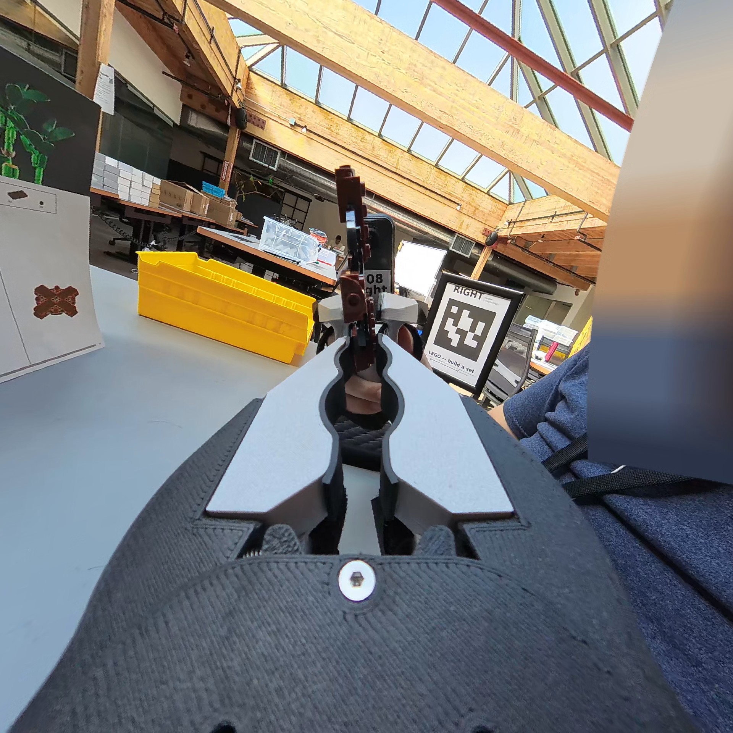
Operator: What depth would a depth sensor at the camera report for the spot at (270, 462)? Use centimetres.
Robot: 7.5 cm.
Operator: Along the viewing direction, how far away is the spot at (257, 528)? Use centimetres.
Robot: 6.2 cm.
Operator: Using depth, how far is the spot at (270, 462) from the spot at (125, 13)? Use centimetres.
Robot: 813.9 cm.
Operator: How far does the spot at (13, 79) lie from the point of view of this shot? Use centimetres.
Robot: 24.8 cm.
